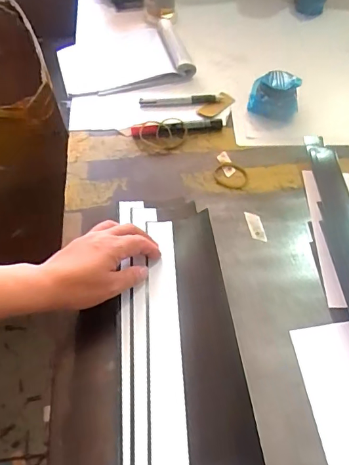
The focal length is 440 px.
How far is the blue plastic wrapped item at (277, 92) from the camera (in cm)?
69.9
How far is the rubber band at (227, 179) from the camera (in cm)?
64.0
